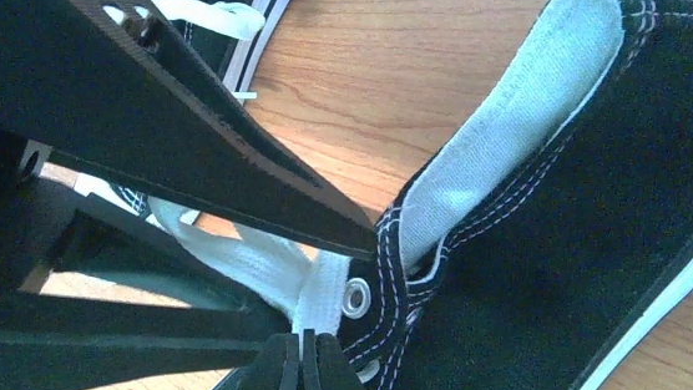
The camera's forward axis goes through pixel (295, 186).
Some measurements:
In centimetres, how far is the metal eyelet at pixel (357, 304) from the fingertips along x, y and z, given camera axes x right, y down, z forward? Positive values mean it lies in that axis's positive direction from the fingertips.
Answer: (1.4, -0.4, 2.6)
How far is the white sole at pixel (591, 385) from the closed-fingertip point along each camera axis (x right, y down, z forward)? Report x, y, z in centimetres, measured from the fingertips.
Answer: (7.4, 1.7, 2.7)
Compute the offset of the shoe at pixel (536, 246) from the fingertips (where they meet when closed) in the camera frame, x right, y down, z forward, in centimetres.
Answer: (6.2, -1.8, 3.1)
